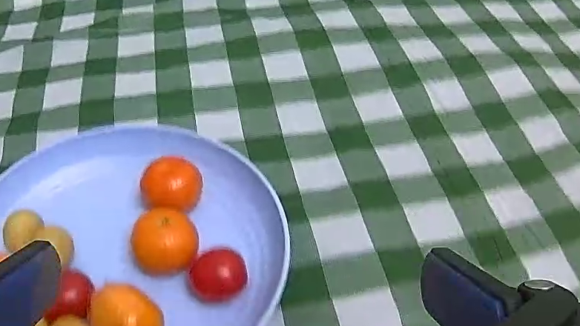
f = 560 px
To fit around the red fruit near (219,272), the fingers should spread 3.2 cm.
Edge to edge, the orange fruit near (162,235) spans 3.8 cm.
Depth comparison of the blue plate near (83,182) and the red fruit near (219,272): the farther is the blue plate.
